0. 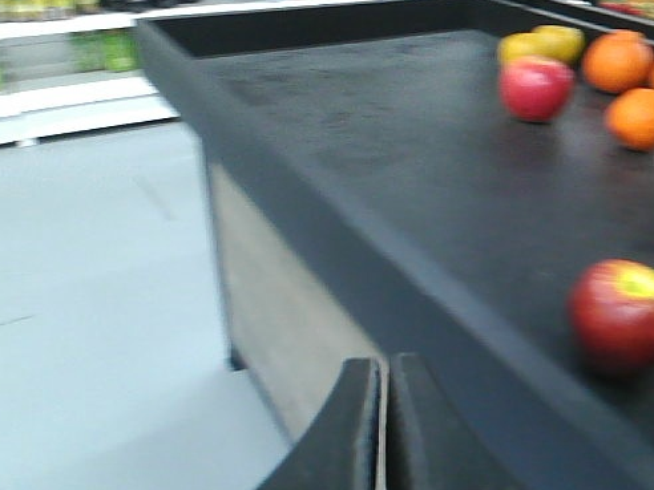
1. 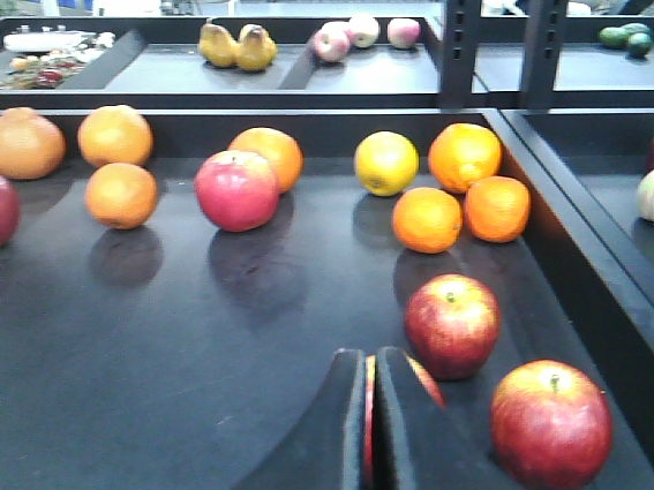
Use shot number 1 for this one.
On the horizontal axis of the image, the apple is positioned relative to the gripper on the right.
